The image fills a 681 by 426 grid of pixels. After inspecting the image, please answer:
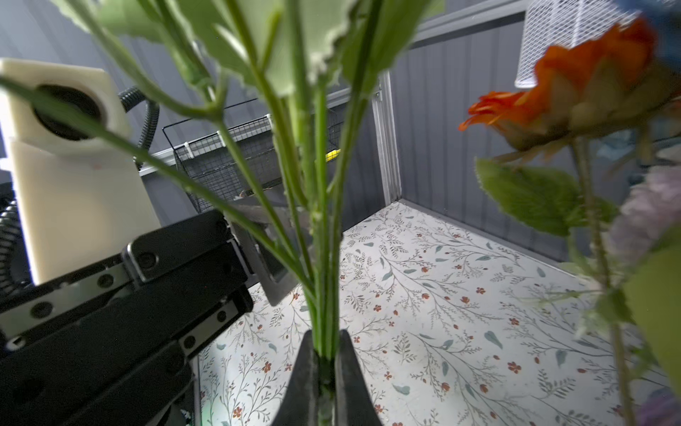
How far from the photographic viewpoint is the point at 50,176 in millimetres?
98

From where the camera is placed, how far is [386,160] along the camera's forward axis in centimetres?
84.3

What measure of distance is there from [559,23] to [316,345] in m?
0.486

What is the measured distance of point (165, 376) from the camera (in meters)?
0.104

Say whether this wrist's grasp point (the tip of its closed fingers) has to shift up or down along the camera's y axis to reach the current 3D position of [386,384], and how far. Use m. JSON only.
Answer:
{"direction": "down", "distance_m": 0.224}

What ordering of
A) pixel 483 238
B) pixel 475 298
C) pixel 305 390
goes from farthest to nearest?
1. pixel 483 238
2. pixel 475 298
3. pixel 305 390

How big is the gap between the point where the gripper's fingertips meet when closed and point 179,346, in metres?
0.070

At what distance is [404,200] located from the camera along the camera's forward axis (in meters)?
0.870

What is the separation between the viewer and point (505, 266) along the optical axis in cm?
52.2

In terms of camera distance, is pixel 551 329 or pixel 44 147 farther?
pixel 551 329

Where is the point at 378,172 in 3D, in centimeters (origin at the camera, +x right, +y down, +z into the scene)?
(18.4, -11.8, 86.6)

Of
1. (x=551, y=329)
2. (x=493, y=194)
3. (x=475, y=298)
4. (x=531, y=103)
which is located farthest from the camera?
(x=475, y=298)

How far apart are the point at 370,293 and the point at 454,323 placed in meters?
0.177

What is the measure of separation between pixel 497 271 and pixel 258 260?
56.5cm

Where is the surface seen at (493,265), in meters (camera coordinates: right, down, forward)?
(0.370, 0.121, 0.532)

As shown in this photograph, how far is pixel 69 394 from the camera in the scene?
8.5 cm

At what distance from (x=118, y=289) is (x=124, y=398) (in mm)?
44

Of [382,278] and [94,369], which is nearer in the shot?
[94,369]

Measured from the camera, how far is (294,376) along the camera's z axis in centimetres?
6.9

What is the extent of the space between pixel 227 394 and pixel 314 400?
51.1cm

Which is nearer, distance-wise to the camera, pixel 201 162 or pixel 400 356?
pixel 400 356

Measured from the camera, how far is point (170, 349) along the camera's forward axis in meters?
0.108

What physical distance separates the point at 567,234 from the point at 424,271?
0.465m

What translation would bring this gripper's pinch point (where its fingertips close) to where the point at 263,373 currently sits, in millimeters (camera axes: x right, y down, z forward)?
(-124, 251, 368)

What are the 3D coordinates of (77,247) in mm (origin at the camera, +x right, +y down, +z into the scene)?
(-113, 17, 107)

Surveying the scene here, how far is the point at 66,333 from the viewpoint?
0.088 m

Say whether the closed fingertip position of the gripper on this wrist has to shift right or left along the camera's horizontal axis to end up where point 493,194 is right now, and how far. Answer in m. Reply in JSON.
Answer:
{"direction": "right", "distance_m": 0.103}
